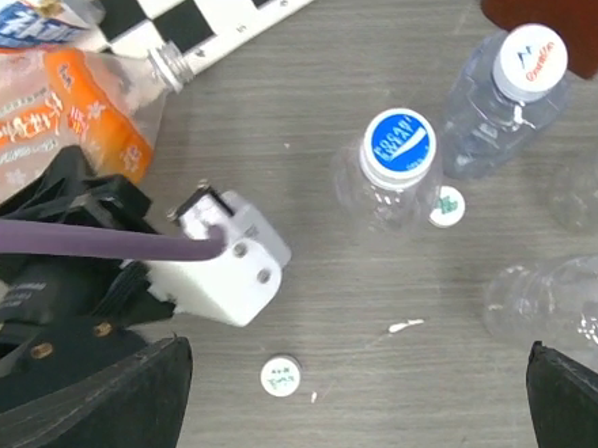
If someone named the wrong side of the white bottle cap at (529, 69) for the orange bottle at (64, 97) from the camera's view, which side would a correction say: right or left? left
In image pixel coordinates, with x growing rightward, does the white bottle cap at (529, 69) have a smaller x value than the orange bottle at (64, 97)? no
